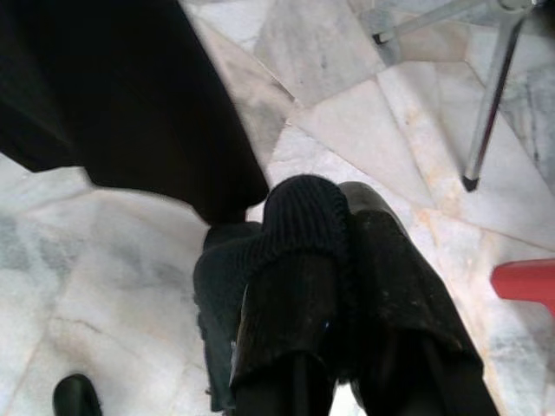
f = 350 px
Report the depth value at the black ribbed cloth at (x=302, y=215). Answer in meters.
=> 0.065 m.
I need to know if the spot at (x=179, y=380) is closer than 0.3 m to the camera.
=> Nope.
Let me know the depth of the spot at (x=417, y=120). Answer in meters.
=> 0.807 m.
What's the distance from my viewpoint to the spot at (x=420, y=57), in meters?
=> 0.854 m.
